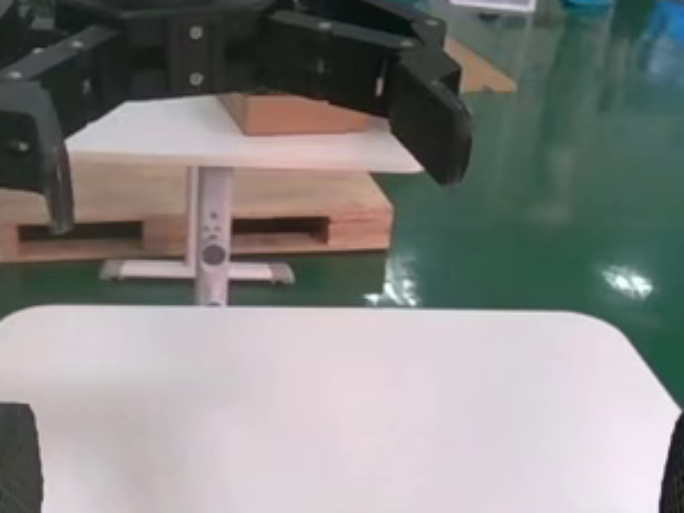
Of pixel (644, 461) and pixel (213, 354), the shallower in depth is pixel (644, 461).
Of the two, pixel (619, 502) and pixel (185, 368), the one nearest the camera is pixel (619, 502).
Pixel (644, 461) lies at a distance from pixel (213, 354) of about 36.4 cm.
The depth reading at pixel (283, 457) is 73.2 cm.
